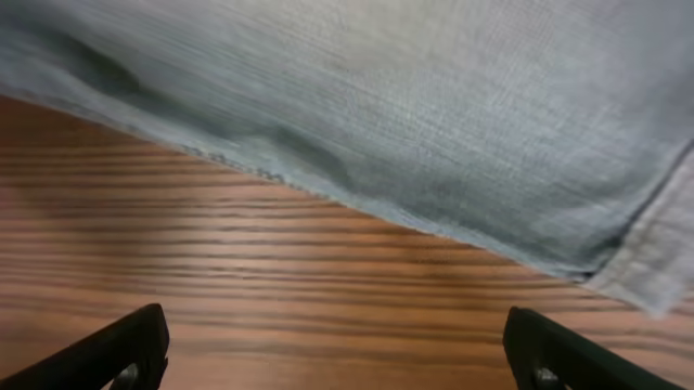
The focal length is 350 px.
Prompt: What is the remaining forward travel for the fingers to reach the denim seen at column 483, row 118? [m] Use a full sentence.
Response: The axial distance from the jaws to the denim seen at column 483, row 118 is 0.073 m.

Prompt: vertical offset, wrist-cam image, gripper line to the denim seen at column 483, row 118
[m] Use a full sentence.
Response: The TCP, moving up or down in the tool frame to center on the denim seen at column 483, row 118, needs to go 0.039 m up.

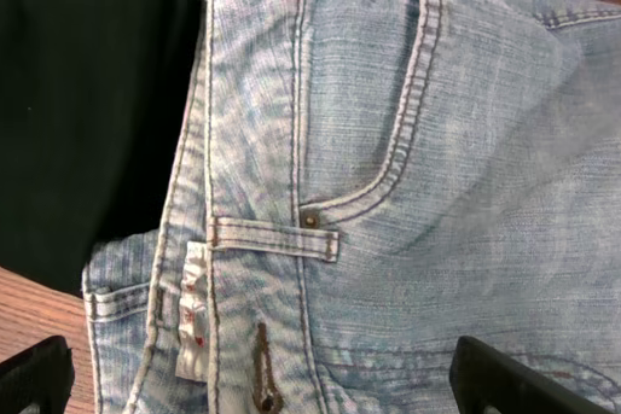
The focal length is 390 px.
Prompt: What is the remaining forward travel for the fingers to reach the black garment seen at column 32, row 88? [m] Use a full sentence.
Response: The axial distance from the jaws to the black garment seen at column 32, row 88 is 0.093 m.

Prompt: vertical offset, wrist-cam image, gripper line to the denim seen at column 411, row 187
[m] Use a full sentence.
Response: The TCP, moving up or down in the tool frame to center on the denim seen at column 411, row 187, needs to go 0.011 m up.

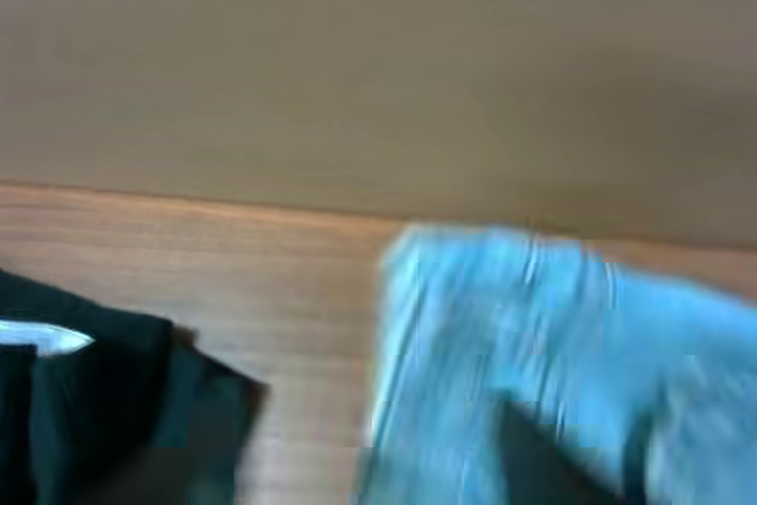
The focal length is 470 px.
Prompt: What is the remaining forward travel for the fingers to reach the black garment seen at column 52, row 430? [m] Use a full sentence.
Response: The axial distance from the jaws to the black garment seen at column 52, row 430 is 0.085 m.

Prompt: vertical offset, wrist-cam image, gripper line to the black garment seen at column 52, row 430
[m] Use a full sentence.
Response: The TCP, moving up or down in the tool frame to center on the black garment seen at column 52, row 430, needs to go 0.100 m down.

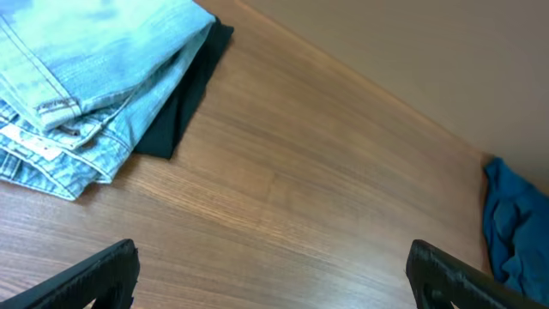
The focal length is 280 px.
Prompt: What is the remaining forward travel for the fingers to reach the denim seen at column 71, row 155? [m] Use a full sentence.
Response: The axial distance from the jaws to the denim seen at column 71, row 155 is 0.180 m.

